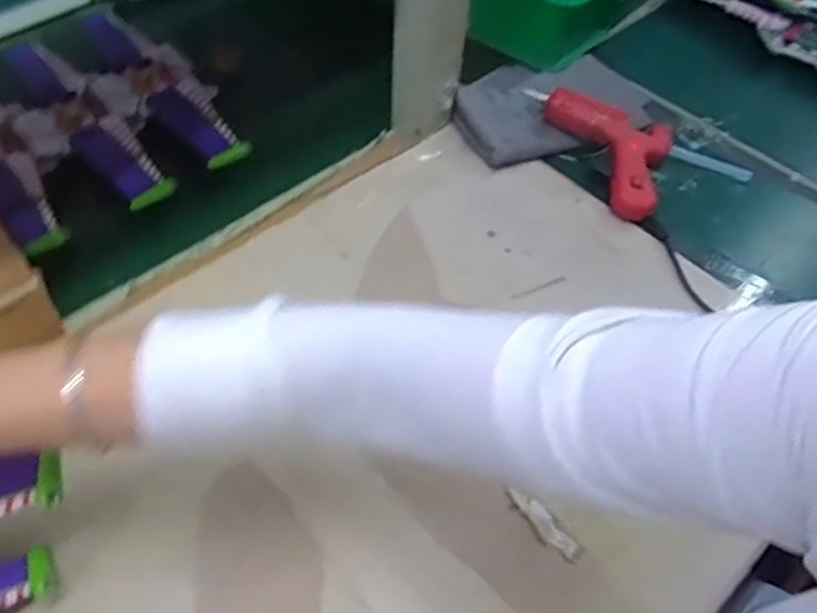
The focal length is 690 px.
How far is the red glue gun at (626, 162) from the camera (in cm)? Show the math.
Edge pixels: (558, 86), (652, 212)
Real size ≈ 14.0 cm
Apparent size = sqrt((652 - 558)^2 + (212 - 86)^2) = 157 px
Distance = focal length * real size / apparent size = 690 * 14.0 / 157 = 61.5 cm
